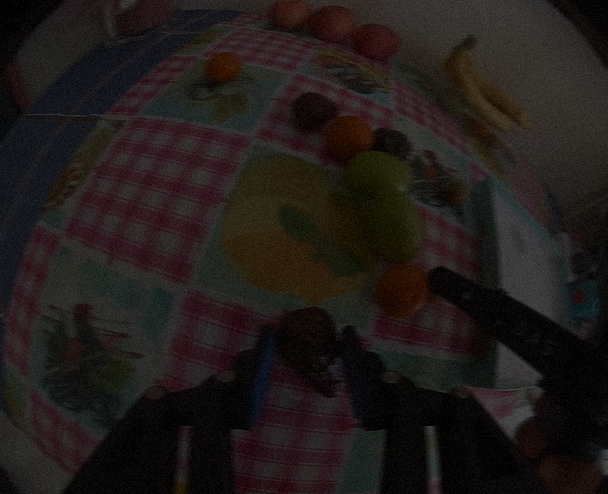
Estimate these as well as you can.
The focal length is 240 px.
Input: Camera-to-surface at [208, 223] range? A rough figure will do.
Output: Roughly 0.15 m.
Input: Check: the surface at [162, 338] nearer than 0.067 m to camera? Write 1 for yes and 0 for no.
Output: 0
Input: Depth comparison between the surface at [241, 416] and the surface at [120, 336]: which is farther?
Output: The surface at [120, 336].
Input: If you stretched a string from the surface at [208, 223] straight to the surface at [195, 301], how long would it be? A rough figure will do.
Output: Roughly 0.05 m.
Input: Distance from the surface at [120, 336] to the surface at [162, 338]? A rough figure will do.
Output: Roughly 0.03 m.
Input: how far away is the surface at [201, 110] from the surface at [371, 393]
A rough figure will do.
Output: Roughly 0.24 m.
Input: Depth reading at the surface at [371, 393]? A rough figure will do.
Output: Roughly 0.07 m.
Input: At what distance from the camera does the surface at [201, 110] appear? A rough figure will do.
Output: Roughly 0.18 m.
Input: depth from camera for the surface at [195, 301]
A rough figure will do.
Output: Roughly 0.13 m.
